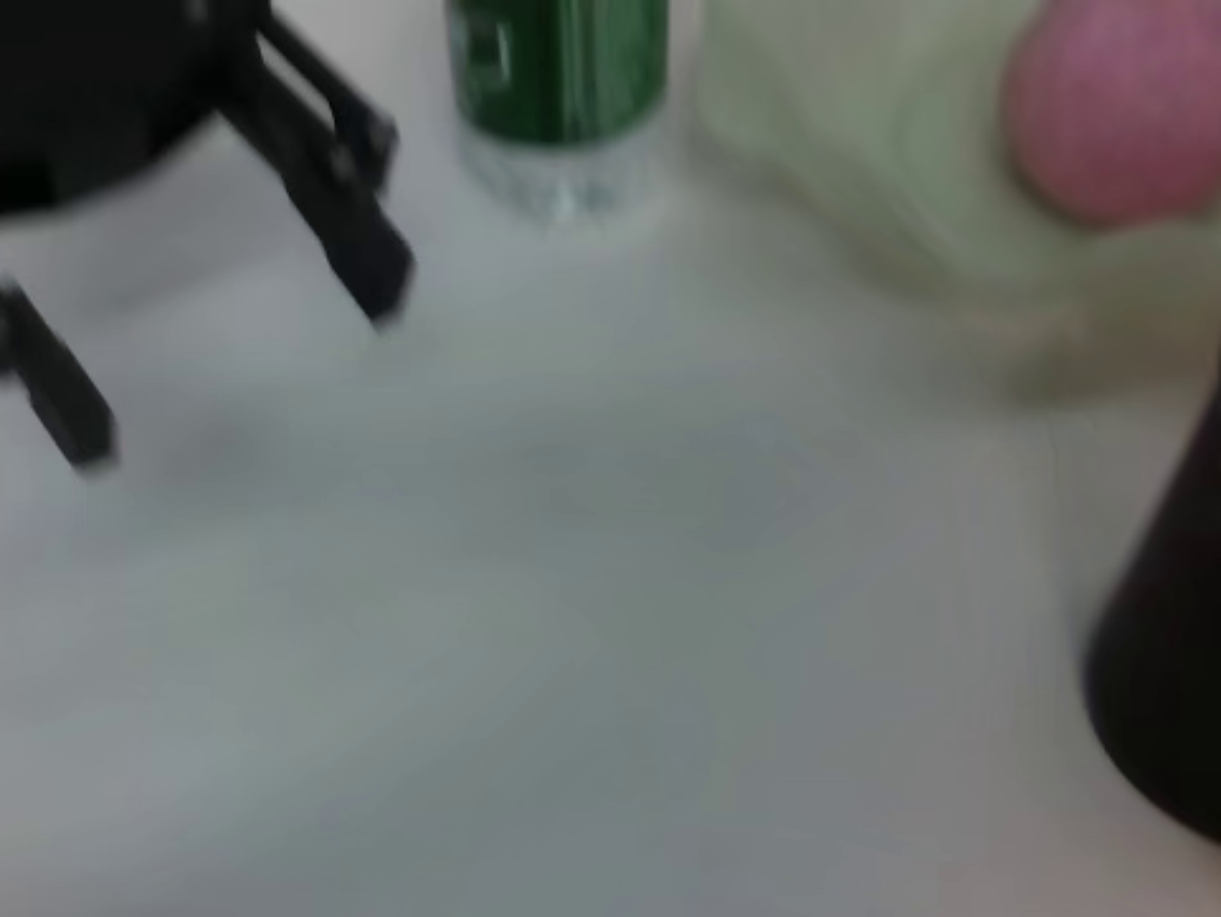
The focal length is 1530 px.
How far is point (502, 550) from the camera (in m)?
0.386
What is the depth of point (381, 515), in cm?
39.7
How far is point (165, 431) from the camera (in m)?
0.421
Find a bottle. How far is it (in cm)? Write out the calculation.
Pixel: (561, 77)
Endpoints: (459, 110), (662, 110)
Size in pixels = 662 - 459 = 203 px
Physical size ≈ 5.5 cm
Depth = focal length × physical size / size in pixels = 1530 × 5.5 / 203 = 41.5 cm
